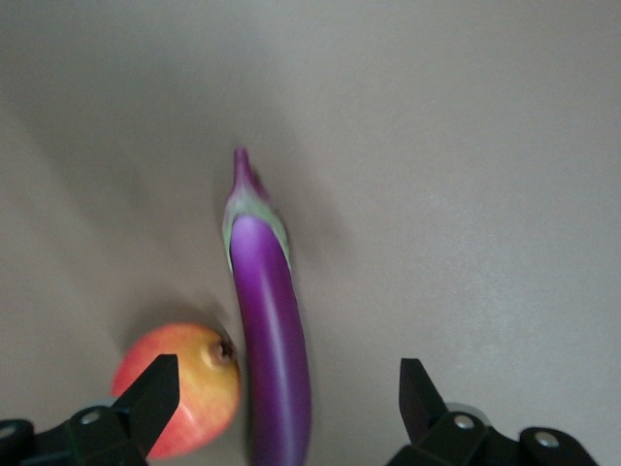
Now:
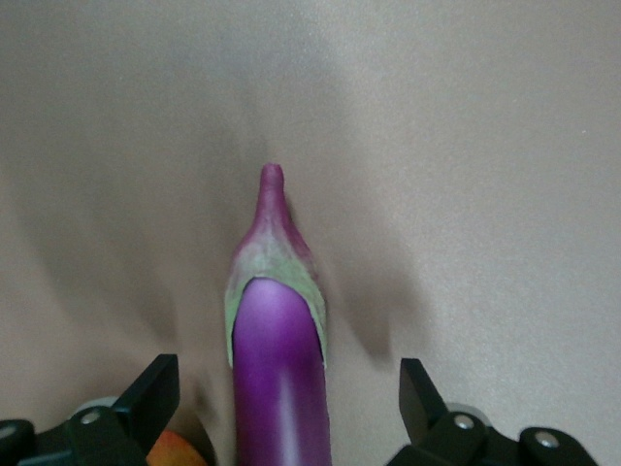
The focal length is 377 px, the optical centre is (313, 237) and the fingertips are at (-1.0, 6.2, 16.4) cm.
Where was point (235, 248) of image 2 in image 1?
[224, 199]
